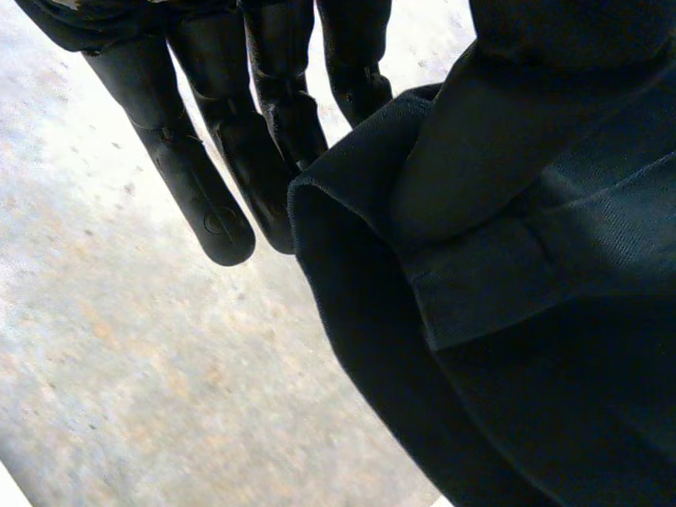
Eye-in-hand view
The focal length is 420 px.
**Need depth of the point at <252, 470> from the camera. Reply in plain English.**
The range from the camera to the point at <252, 470> is 26.8 inches.

**So how far away from us is the point at <146, 436> in this picture? Reply in plain English.**
The point at <146, 436> lies at roughly 26.4 inches from the camera.

**Which is the closer of the two, the point at <160, 393> or the point at <427, 47>? Reply in plain English.**
When the point at <160, 393> and the point at <427, 47> are compared by distance to the camera, the closer is the point at <160, 393>.

**what is distance between the point at <160, 393> and the point at <194, 302>
Reply in plain English.**
As the crow flies, the point at <160, 393> to the point at <194, 302> is 6.3 inches.

**Estimate the camera's range to the point at <106, 130>. Reply in plain English.**
The point at <106, 130> appears at a camera distance of 30.0 inches.

**Please tell me the depth of the point at <399, 481> as seen from the camera. Reply in plain English.**
Measured from the camera, the point at <399, 481> is 27.8 inches away.

**What distance separates the point at <194, 302> from the camera? Reply in plain English.**
Looking through the camera, the point at <194, 302> is about 28.4 inches away.

